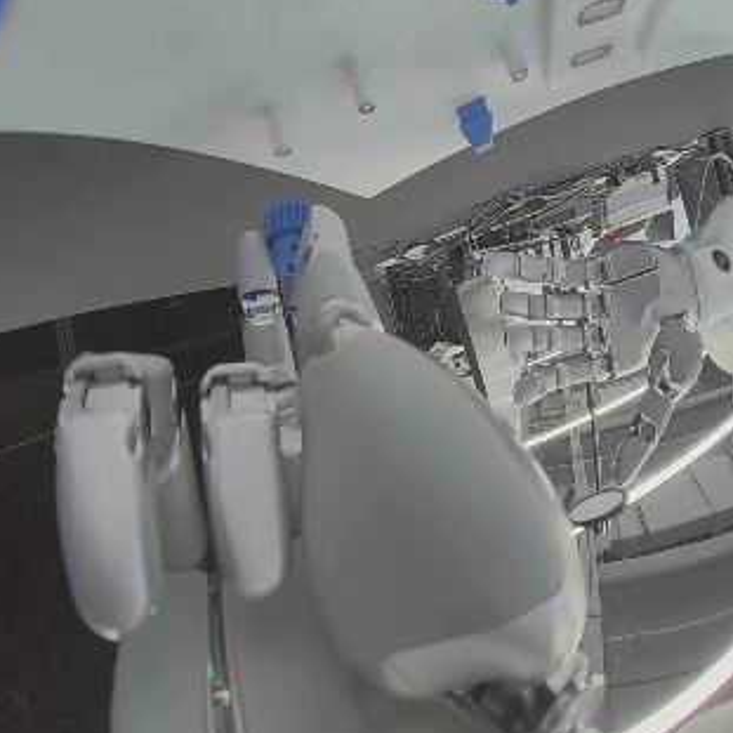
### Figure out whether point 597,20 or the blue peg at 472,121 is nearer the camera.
point 597,20

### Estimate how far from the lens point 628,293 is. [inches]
7.8 inches

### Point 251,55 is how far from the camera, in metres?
0.086 metres

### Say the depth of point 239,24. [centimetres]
7.3 centimetres

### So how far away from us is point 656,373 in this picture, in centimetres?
16.6 centimetres

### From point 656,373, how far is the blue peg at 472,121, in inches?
7.4 inches

